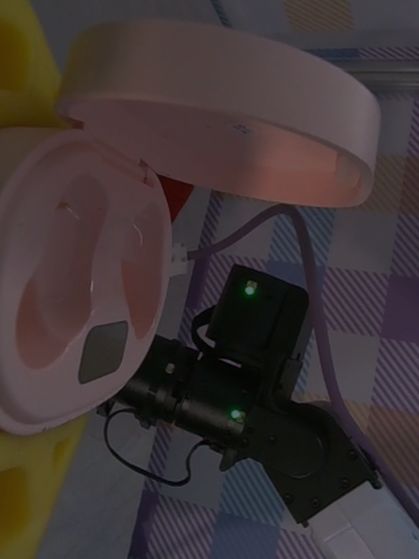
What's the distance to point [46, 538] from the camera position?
~50.5 cm
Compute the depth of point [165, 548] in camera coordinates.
~72.1 cm
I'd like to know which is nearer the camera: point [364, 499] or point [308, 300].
point [364, 499]
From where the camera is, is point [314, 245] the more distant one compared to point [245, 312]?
yes
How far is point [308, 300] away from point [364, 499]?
~13.3 cm
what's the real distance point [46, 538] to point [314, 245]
~48.8 cm
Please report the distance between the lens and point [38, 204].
~5.7 cm
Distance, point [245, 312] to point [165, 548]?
~49.7 cm
